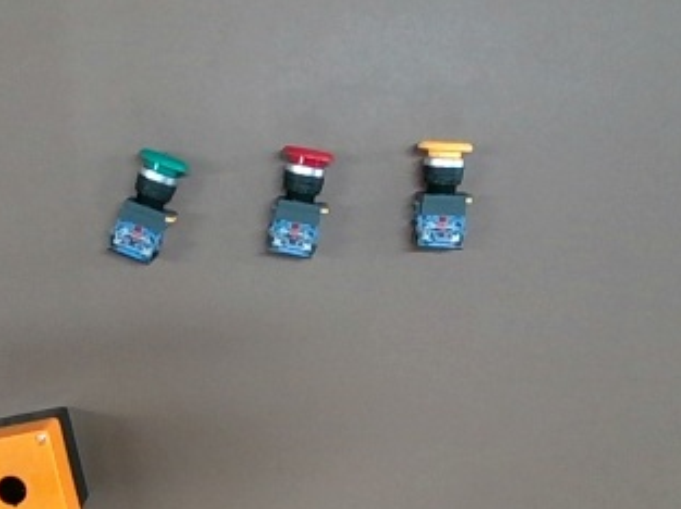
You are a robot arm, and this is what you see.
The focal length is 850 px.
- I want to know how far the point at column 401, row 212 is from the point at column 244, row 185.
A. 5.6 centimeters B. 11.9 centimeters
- B
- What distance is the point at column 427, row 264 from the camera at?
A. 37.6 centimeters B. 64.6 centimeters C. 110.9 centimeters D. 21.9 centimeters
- B
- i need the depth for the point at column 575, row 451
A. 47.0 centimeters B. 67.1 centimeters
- B
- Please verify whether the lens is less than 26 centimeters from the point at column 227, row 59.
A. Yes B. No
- B
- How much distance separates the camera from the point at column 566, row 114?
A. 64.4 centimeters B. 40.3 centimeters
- A
